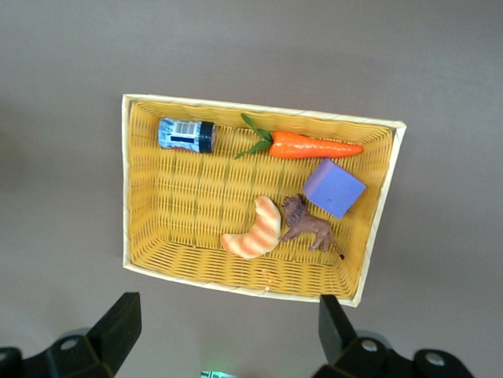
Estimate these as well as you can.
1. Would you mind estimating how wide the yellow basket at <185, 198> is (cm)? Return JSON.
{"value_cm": 37.8}
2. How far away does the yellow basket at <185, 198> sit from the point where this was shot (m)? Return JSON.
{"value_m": 0.520}
